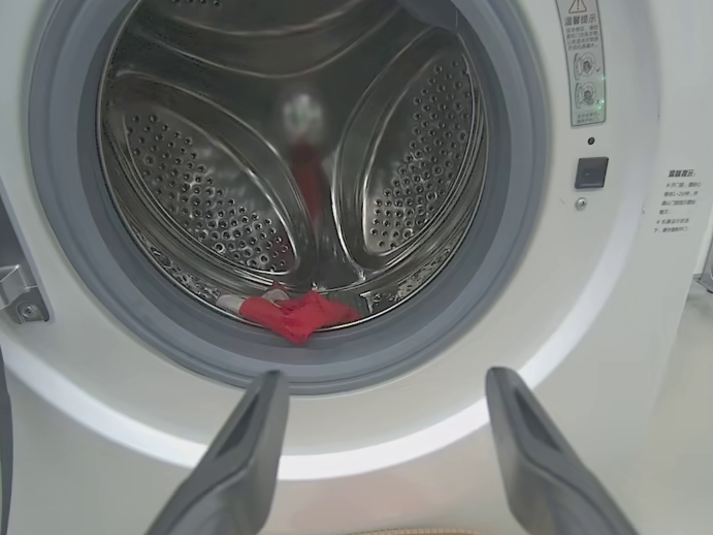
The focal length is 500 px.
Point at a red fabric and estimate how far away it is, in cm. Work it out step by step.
Position in the image: (308, 313)
Edge pixels: (256, 323), (357, 313)
Size in the image = sqrt((357 - 256)^2 + (323 - 313)^2) = 101 px
Physical size ≈ 7.5 cm
Depth = focal length * physical size / size in the image = 500 * 7.5 / 101 = 37.1 cm
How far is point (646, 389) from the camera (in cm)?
40.8
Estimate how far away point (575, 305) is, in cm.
36.6
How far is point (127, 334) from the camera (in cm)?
33.7
